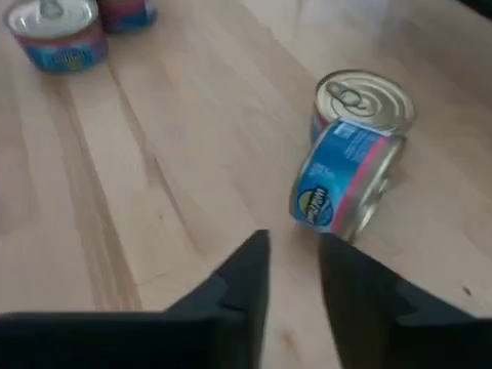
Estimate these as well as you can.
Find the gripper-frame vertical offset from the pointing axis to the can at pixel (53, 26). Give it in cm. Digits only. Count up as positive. 9.0
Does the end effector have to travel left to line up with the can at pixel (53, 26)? Yes
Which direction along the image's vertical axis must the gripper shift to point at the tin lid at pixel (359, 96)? up
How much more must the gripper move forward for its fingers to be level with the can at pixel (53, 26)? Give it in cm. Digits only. 25.6
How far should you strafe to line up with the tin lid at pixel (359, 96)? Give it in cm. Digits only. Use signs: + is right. 6.9
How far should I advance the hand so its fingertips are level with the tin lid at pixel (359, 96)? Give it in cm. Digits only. 19.7
